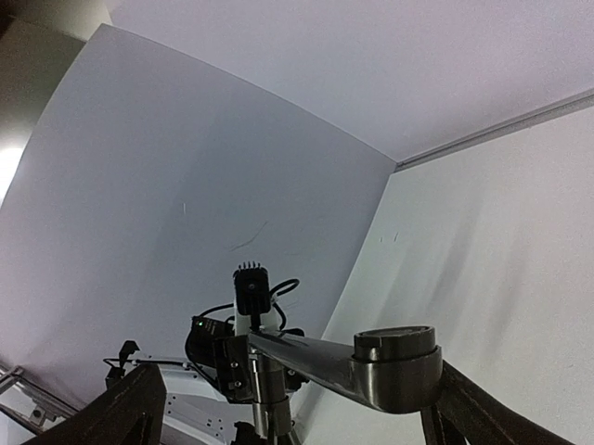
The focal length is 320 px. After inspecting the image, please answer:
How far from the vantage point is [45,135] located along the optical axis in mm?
678

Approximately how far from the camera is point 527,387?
24.0cm

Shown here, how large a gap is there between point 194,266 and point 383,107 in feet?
1.899

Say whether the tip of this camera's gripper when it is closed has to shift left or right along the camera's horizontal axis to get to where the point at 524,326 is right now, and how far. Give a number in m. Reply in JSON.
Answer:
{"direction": "right", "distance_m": 0.264}

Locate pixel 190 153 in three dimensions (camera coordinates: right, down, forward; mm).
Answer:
(-252, -176, 769)

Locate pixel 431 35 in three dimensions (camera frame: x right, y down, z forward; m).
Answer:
(0.212, -0.283, 0.393)

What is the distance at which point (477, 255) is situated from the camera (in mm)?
415

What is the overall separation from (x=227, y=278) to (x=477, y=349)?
58.8 centimetres

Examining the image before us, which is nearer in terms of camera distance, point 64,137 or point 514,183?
point 514,183

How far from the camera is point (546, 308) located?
0.870 ft

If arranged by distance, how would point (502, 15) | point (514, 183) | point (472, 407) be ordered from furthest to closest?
point (514, 183) → point (502, 15) → point (472, 407)

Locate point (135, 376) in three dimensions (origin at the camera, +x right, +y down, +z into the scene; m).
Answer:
(-0.046, 0.045, 0.079)

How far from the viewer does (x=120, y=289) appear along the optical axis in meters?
0.712

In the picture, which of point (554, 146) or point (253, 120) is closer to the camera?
point (554, 146)

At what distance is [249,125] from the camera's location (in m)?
0.805

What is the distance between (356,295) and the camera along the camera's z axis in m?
0.727

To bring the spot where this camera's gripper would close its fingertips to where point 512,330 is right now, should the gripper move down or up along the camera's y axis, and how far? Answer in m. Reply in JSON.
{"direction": "down", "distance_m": 0.074}

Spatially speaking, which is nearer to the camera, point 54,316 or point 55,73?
point 54,316

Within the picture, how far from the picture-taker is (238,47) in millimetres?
660

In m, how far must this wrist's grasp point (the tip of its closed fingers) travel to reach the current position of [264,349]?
0.104

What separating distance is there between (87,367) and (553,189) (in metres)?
1.042

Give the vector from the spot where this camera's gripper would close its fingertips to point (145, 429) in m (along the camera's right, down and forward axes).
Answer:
(-0.048, 0.013, -0.015)

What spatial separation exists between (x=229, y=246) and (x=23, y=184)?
0.613 meters

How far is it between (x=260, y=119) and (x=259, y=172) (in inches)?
5.80

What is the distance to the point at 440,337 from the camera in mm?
410

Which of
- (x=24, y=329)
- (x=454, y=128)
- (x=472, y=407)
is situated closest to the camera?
(x=472, y=407)

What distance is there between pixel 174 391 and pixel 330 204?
59.0 cm
